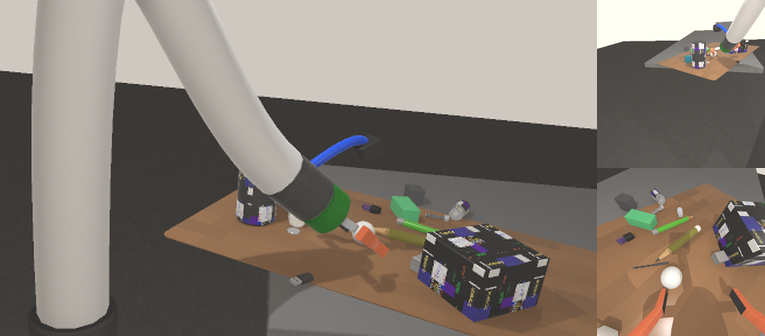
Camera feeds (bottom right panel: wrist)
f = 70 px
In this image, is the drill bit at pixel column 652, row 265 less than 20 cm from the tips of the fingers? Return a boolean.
True

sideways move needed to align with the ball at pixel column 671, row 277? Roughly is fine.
4 cm left.

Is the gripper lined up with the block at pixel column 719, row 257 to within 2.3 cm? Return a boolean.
False

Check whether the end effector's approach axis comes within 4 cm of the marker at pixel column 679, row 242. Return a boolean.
False

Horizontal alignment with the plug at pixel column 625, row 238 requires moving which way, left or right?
Left.

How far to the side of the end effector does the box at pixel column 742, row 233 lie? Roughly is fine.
7 cm right.

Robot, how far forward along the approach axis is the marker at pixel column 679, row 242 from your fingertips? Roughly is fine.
8 cm.

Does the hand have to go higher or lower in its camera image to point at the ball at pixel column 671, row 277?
Up.

